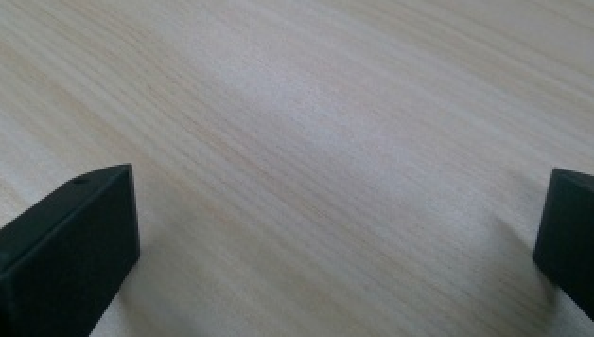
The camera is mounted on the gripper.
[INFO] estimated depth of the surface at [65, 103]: 11.4 centimetres
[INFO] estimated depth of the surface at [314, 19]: 12.7 centimetres
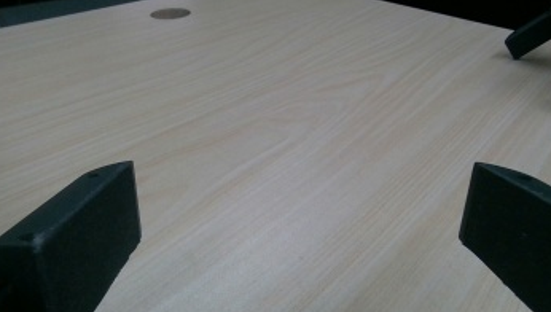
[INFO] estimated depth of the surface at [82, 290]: 6.6 centimetres
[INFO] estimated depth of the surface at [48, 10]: 164.8 centimetres
